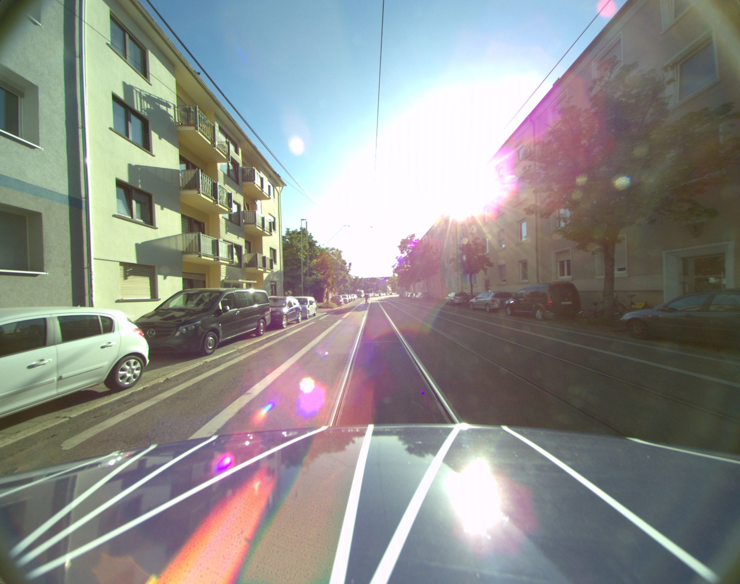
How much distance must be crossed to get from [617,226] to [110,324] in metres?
14.4

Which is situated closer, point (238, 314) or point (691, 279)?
point (238, 314)

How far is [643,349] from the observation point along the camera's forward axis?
741 centimetres

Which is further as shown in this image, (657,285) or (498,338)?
(657,285)

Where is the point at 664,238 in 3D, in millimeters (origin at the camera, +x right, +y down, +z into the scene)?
(11745, -2273, 10419)

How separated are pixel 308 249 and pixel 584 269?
87.6 feet

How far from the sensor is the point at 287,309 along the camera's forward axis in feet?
43.3

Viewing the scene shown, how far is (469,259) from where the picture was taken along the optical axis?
22488 millimetres

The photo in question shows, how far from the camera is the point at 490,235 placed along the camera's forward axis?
84.1 ft

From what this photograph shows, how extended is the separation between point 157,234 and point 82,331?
753cm

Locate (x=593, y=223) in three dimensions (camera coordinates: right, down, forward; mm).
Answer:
(8693, -2798, 10187)

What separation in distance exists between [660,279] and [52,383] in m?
17.7

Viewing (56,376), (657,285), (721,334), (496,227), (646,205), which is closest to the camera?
(56,376)

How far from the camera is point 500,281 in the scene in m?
24.3

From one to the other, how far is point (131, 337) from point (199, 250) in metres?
7.56

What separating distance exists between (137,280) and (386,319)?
11752 mm

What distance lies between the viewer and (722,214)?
28.5 feet

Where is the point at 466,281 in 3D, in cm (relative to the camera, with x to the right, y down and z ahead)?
(1228, -170, 3373)

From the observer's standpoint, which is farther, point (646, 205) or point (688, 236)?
point (688, 236)

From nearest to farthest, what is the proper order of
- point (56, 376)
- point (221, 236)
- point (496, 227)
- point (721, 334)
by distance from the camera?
point (56, 376), point (721, 334), point (221, 236), point (496, 227)

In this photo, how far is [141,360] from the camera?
491cm

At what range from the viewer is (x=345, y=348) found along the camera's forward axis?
7985 millimetres

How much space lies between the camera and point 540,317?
12.8 meters
